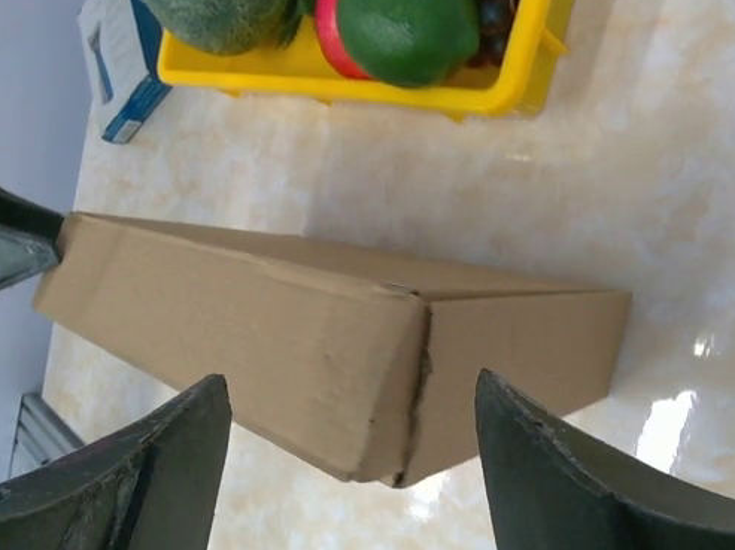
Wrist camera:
(1) For alignment with the green fruit at <406, 11>, what lateral step should the arm take?
Solution: right by 2 cm
(2) What is the separation between the fingertips and the box at <349, 352>?
Solution: 3 cm
